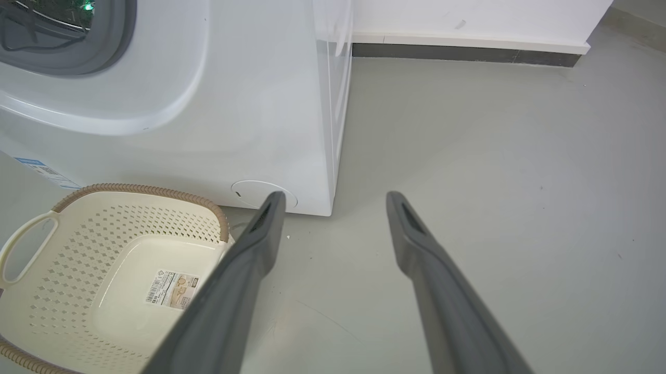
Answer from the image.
1. depth of the washing machine seen at x=260, y=103
Report lengths in cm.
Roughly 26.6 cm.
2. depth of the surface at x=109, y=42
Report lengths in cm.
Roughly 24.7 cm.
3. depth of the surface at x=190, y=38
Report lengths in cm.
Roughly 23.4 cm.
4. depth of the surface at x=141, y=161
Report lengths in cm.
Roughly 39.6 cm.
5. depth of the surface at x=373, y=300
Report lengths in cm.
Roughly 42.7 cm.
6. depth of the surface at x=190, y=20
Report lengths in cm.
Roughly 22.0 cm.
7. Estimate how far from the lens the surface at x=298, y=214 is. Report lengths in cm.
Roughly 48.6 cm.
8. Please report the distance between the lens and the surface at x=476, y=206. Report lengths in cm.
Roughly 51.0 cm.
